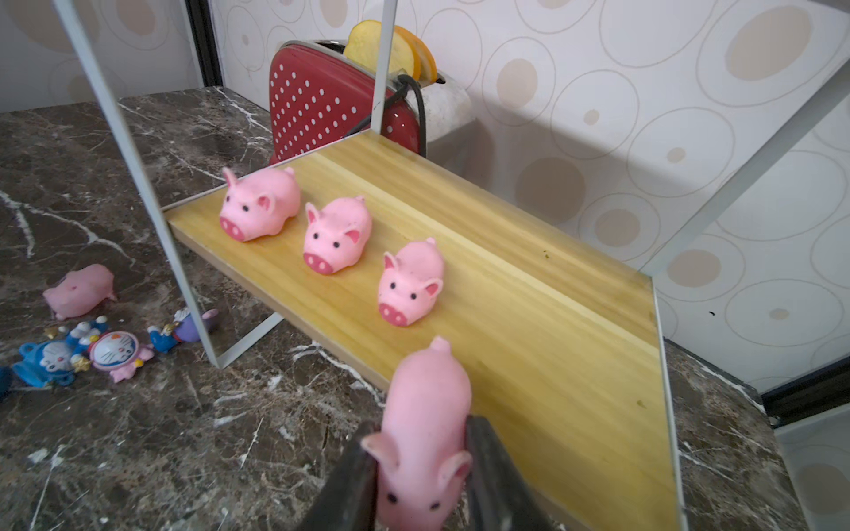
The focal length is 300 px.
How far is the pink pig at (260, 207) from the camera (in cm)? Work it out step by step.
True span ≈ 3.6 cm
Edges: (260, 170), (260, 236)
Span in the image = 236 − 170 = 66 px
Distance = focal length × true span ÷ span in the image = 300 × 3.6 ÷ 66 = 16.4 cm
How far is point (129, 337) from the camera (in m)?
0.249
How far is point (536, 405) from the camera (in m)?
0.144
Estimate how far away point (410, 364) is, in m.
0.096
